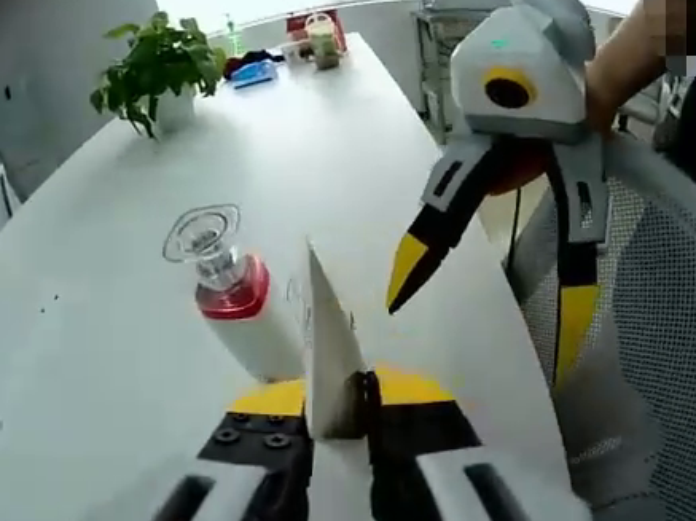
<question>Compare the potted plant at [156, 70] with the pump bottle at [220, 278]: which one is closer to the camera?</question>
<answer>pump bottle</answer>
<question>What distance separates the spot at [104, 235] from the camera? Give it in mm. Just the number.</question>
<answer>464</answer>
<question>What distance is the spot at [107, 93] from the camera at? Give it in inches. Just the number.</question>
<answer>24.8</answer>
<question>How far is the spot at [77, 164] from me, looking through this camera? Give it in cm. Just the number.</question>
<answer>79.5</answer>
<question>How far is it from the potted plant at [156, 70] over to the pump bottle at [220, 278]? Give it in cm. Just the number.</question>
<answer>75.8</answer>
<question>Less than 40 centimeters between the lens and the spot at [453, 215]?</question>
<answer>Yep.</answer>
